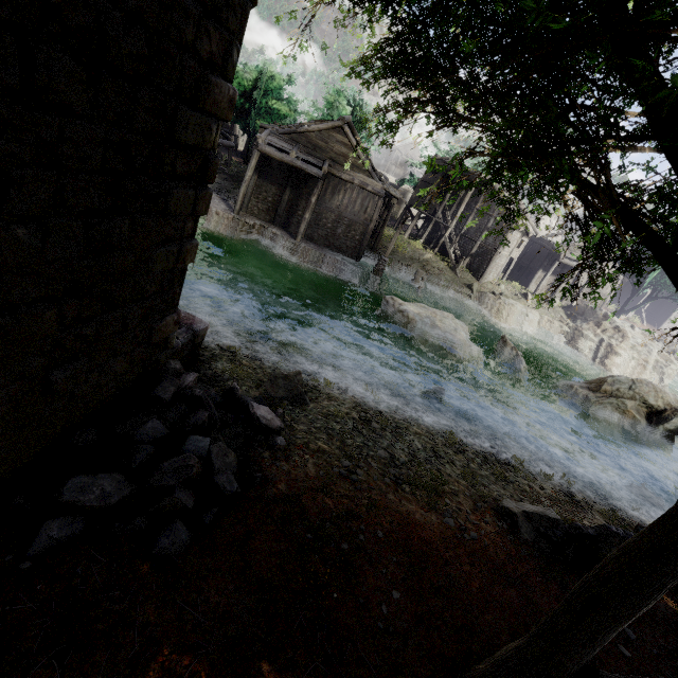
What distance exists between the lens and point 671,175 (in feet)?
9.23

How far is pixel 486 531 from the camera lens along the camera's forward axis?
21.6 feet

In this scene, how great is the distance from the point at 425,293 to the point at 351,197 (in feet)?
33.1

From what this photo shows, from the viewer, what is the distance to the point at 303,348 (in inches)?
527

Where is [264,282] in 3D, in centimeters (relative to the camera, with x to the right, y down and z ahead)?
(-419, -318, 1900)

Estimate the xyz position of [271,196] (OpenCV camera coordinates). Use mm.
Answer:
(-5107, -10816, 25734)

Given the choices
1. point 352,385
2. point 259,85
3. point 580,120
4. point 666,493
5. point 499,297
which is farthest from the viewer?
point 259,85

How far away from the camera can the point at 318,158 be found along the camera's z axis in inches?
969

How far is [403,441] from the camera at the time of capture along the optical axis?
9055 millimetres

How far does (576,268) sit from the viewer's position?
3.74 m

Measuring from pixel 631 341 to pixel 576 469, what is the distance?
29684 mm

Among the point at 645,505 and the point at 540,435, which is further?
the point at 540,435

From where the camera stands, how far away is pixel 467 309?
98.4 feet

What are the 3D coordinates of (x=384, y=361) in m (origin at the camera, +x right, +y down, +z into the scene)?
(2.09, 1.06, 15.71)

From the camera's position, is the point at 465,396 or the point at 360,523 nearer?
the point at 360,523

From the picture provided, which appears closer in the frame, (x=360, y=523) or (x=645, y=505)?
(x=360, y=523)

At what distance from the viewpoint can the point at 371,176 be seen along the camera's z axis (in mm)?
25375

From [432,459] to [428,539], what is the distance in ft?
10.6

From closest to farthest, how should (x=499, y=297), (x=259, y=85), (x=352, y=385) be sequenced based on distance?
(x=352, y=385) < (x=499, y=297) < (x=259, y=85)

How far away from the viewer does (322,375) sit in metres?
11.5

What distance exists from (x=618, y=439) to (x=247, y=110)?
4834cm

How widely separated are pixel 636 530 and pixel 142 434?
12704mm

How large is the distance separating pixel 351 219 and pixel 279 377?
2046 centimetres
